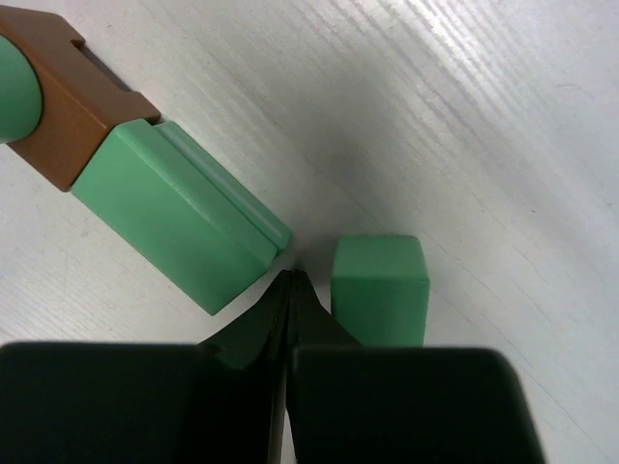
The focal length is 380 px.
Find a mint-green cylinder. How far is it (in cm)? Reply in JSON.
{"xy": [20, 91], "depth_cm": 9.5}
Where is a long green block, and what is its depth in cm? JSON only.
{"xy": [379, 279], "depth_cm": 11.3}
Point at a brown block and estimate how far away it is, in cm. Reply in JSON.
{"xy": [84, 105], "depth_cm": 10.4}
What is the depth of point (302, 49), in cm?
11.6
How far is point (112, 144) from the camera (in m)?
0.107
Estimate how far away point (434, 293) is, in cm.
14.5
